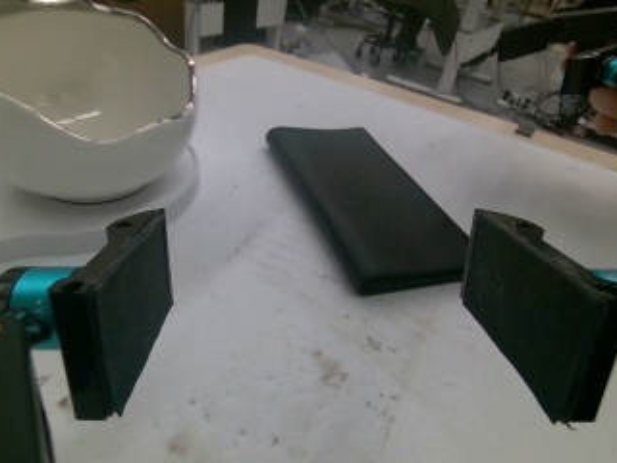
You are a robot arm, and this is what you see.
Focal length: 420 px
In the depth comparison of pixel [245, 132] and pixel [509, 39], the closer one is pixel [509, 39].
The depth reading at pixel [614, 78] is 25.7 centimeters.
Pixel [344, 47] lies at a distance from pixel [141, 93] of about 275.7 centimeters.
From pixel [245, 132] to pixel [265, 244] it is 16.2 centimeters.
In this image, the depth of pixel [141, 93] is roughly 28.3 centimeters.
